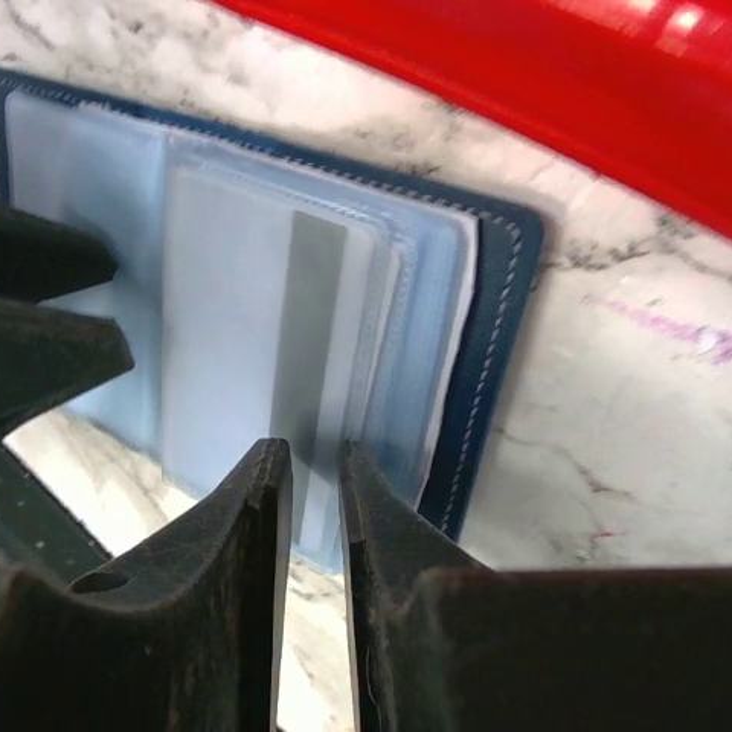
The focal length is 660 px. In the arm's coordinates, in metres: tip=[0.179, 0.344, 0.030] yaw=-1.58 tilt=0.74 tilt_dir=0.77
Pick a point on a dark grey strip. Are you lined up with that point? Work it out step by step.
Dark grey strip: pixel (316, 247)
Where the gripper would land if lowered straight down: (351, 426)
Gap right in the picture ≈ -0.004 m
Gap up in the picture ≈ 0.044 m
Picture right, in the arm's axes = (cos(yaw), sin(yaw)) = (cos(-1.58), sin(-1.58)) = (-0.009, -1.000)
Picture up, in the arm's axes = (-sin(yaw), cos(yaw)) = (1.000, -0.009)
Move = gap right × picture right + gap up × picture up = -0.004 × (-0.009, -1.000) + 0.044 × (1.000, -0.009) = (0.044, 0.004) m
New position = tip + move = (0.179, 0.344) + (0.044, 0.004) = (0.223, 0.348) m
Distance to move = √(0.044² + 0.004²) = 0.044 m
Lined up (within 0.02 m)? 0.044 ≥ 0.02, so no
